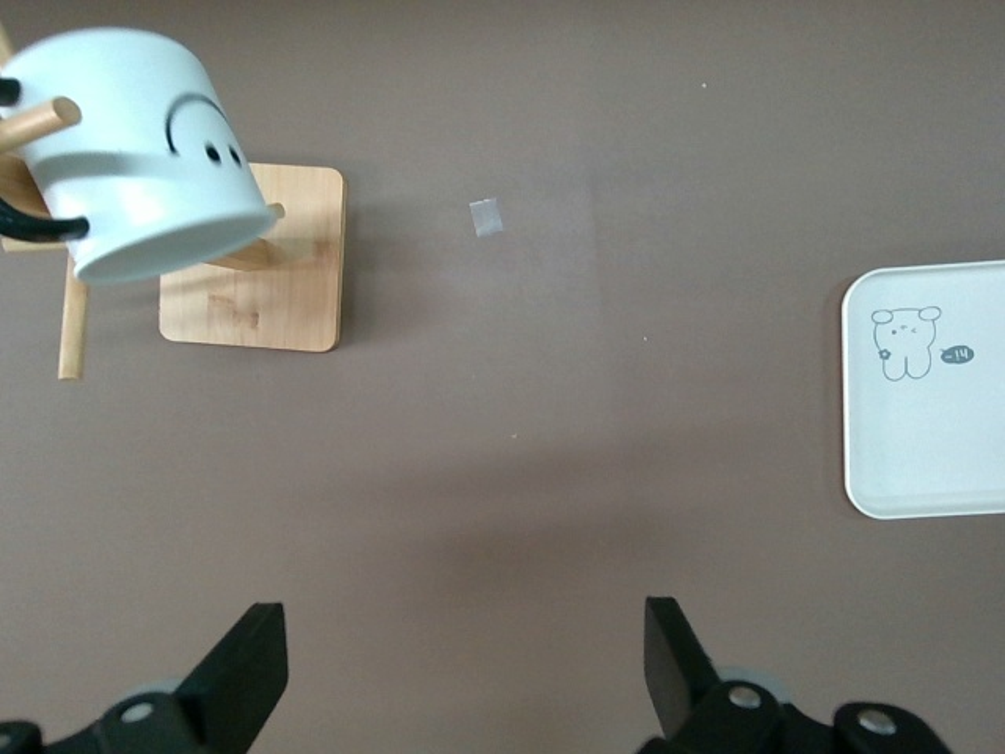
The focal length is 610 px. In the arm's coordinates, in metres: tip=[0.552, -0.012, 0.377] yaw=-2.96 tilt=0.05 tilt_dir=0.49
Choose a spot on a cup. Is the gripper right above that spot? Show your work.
Cup: pixel (151, 184)
Spot straight below the gripper: (517, 409)
Offset right in the image ≈ -0.146 m
Offset up in the image ≈ 0.141 m
Image right, in the arm's axes = (cos(yaw), sin(yaw)) = (cos(-2.96), sin(-2.96)) = (-0.984, -0.181)
Image up, in the arm's axes = (-sin(yaw), cos(yaw)) = (0.181, -0.984)
Move = offset right × image right + offset up × image up = -0.146 × (-0.984, -0.181) + 0.141 × (0.181, -0.984) = (0.169, -0.112) m
New position = tip + move = (0.552, -0.012) + (0.169, -0.112) = (0.721, -0.124) m
Length of the move = √(0.169² + (-0.112)²) = 0.203 m
Lined up (within 0.02 m)? 0.203 ≥ 0.02, so no
